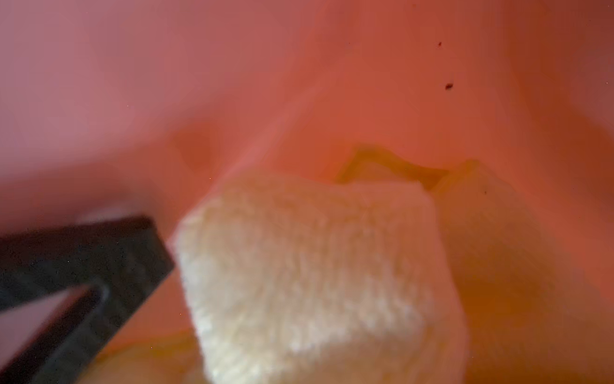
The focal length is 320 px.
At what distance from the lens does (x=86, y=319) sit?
0.213 ft

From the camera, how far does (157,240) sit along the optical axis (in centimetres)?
6.9

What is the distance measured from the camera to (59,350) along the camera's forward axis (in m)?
0.063

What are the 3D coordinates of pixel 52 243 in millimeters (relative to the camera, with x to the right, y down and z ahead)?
(-46, 9, 55)

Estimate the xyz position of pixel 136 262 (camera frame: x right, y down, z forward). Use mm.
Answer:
(-37, 14, 67)

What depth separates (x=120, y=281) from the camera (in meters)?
0.067

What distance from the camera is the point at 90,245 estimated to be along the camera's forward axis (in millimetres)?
58

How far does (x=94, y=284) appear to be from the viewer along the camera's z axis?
0.210 ft

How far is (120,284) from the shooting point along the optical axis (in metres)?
0.067

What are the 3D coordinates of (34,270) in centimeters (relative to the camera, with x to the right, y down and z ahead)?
(-4.7, 1.3, 5.2)

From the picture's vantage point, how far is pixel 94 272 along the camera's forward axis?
61 mm

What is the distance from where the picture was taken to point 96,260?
60mm
